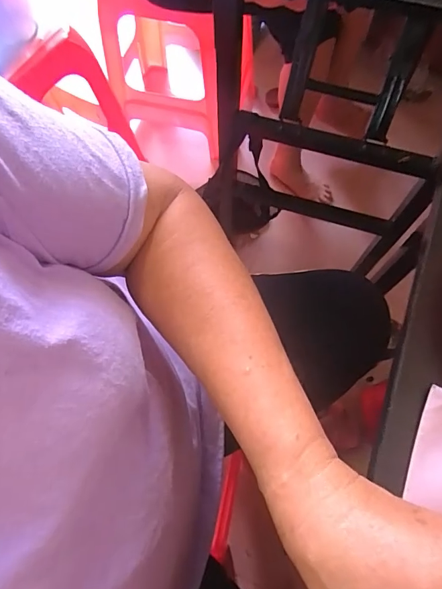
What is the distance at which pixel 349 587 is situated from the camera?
0.523 feet

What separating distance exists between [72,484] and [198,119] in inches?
44.55

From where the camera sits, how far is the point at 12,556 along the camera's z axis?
167 millimetres

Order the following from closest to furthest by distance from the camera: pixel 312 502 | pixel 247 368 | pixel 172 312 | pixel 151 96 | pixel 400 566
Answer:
pixel 400 566 → pixel 312 502 → pixel 247 368 → pixel 172 312 → pixel 151 96

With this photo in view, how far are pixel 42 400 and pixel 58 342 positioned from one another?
1.03 inches

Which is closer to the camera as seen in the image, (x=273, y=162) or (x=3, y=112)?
(x=3, y=112)

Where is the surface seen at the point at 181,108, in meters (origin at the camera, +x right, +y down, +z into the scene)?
(-0.117, -0.550, 1.122)

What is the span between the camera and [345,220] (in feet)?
2.666

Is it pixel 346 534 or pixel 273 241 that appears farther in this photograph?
pixel 273 241

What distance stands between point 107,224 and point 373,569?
211 mm

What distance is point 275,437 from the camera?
197 millimetres

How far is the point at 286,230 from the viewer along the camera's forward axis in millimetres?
1129

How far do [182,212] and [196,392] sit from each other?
0.674 feet

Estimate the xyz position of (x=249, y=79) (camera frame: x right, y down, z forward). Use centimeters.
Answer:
(9.6, -72.7, 128.2)

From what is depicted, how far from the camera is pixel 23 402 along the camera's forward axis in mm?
173

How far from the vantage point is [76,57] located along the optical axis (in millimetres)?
830

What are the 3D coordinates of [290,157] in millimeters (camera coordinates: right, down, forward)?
(209, -415, 1165)

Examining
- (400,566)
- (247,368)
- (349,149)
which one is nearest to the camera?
(400,566)

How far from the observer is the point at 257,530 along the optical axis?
0.887 meters

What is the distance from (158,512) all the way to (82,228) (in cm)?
18.3

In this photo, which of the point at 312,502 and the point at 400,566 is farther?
the point at 312,502

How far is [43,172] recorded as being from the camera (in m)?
0.194

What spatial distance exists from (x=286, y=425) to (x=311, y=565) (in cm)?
5.6
